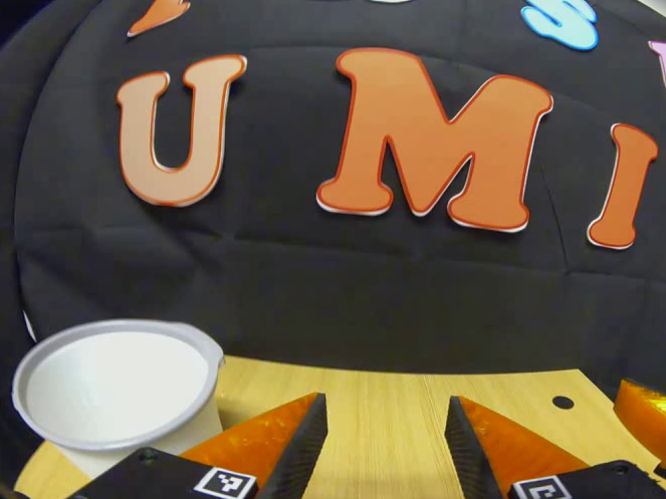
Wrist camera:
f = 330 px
Question: How far from the camera would you say the point at (403, 319) is?
Options: 27.3 in | 13.8 in
Answer: 13.8 in

Question: How far from the camera would you say the point at (350, 125) is?
Options: 4.0 in | 11.2 in | 6.7 in
Answer: 11.2 in

Question: How far from the camera would you say the point at (154, 90) is?
Options: 5.4 in | 22.7 in | 2.6 in | 11.1 in
Answer: 11.1 in

Question: How far from the camera would you say the point at (619, 283) is?
Options: 12.5 in | 7.0 in
Answer: 12.5 in

Question: How far from the camera would you say the point at (399, 226) is?
Options: 12.4 in | 7.8 in
Answer: 12.4 in

Question: How far from the camera would you say the point at (514, 303) is?
Options: 20.7 in | 13.2 in | 32.5 in
Answer: 13.2 in

Question: How far is it from the point at (514, 303) over to the point at (221, 107)?
Options: 30.2 in | 16.3 in
Answer: 16.3 in

